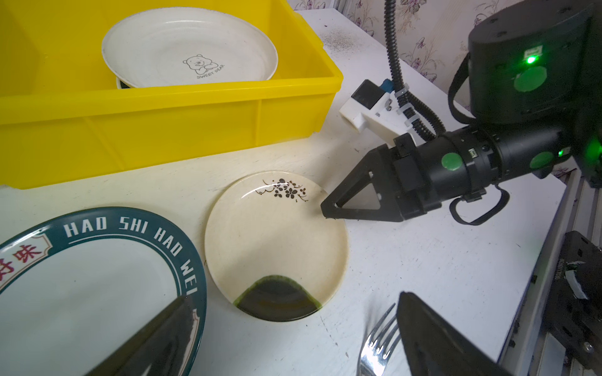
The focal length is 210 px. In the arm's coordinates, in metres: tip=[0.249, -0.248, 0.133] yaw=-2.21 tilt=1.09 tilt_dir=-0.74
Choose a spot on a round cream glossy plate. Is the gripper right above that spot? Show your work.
Round cream glossy plate: pixel (277, 240)
Spot straight below the gripper: (270, 327)
Error right in the image ≈ 0.002 m
Error up in the image ≈ 0.076 m
Image right, in the arm's axes = (cos(yaw), sin(yaw)) = (cos(-2.21), sin(-2.21)) = (-0.597, -0.803)
Image up, in the arm's axes = (-sin(yaw), cos(yaw)) = (0.803, -0.597)
Move = error right * image right + error up * image up = 0.002 * (-0.597, -0.803) + 0.076 * (0.803, -0.597) = (0.060, -0.047) m
Goal = tip + move = (0.249, -0.248) + (0.060, -0.047) = (0.309, -0.295) m
Distance to move = sqrt(0.060^2 + (-0.047)^2) = 0.076 m
Lined up (within 0.02 m)? 0.076 >= 0.02, so no
